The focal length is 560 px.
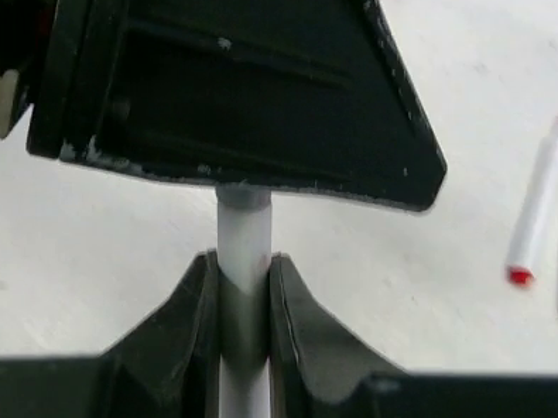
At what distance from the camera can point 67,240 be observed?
0.34 meters

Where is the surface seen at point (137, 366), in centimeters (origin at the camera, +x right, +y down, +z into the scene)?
(-2.0, 2.2, 7.9)

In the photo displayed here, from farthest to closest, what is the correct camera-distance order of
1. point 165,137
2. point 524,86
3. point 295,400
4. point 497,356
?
1. point 524,86
2. point 497,356
3. point 165,137
4. point 295,400

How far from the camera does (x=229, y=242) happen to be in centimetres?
12.2

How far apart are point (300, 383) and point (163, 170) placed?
1.52 inches

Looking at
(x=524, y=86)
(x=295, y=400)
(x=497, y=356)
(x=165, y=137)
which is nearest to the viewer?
(x=295, y=400)

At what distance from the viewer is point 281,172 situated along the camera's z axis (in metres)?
0.10

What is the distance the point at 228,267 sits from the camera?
12.4 centimetres

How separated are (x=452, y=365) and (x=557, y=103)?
0.17 m

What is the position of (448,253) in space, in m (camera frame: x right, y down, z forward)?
(0.097, 0.025, 0.325)

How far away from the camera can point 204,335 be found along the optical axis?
94 mm

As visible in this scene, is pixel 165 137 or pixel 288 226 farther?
pixel 288 226

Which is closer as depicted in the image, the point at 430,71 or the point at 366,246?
the point at 366,246

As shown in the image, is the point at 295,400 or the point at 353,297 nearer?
the point at 295,400

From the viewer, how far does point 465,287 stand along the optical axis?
1.048ft

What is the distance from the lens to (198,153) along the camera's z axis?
9.4 centimetres

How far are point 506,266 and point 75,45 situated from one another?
0.979 feet

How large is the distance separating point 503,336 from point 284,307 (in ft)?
0.79

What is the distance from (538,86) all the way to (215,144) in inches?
12.46

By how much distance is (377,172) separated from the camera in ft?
0.37

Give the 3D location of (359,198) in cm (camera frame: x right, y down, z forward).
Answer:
(1.6, -0.2, 11.5)

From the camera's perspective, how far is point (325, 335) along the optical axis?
9.5 cm
